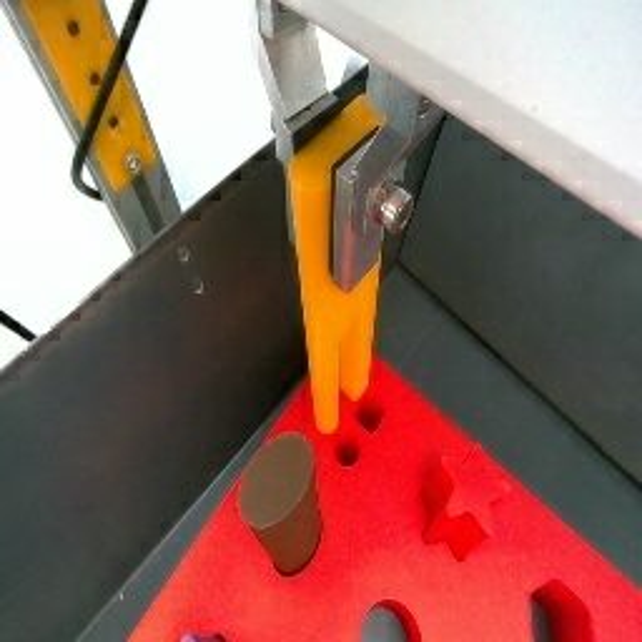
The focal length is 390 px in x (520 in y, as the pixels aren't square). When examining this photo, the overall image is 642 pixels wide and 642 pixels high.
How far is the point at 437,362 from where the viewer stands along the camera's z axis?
1.119ft

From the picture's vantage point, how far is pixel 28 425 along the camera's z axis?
0.20m

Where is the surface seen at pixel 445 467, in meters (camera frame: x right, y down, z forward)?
(0.069, 0.058, 0.204)

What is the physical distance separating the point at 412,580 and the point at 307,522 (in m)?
0.09

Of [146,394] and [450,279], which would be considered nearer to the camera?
[146,394]

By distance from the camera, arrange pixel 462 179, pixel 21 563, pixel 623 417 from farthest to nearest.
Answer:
pixel 462 179, pixel 623 417, pixel 21 563

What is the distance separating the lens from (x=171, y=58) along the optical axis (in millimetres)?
544

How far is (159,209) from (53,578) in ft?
0.62

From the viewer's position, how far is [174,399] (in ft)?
0.85

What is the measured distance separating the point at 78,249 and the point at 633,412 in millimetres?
519

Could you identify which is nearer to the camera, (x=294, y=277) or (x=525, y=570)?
(x=525, y=570)

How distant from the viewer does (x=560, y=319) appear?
307 mm

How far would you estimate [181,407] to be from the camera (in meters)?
0.27

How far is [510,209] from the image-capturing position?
321 millimetres

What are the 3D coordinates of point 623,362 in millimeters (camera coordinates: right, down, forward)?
(228, 23, 286)

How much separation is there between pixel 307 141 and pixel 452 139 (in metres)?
0.26

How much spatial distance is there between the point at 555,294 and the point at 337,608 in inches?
9.50

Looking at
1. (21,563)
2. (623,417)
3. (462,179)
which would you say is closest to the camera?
(21,563)

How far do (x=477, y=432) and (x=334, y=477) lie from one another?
13.2 cm

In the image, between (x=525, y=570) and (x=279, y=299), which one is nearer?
(x=525, y=570)

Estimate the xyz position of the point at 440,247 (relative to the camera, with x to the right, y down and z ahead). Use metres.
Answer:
(0.116, -0.051, 0.358)

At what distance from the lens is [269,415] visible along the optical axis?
0.33 metres

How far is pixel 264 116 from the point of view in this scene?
495mm
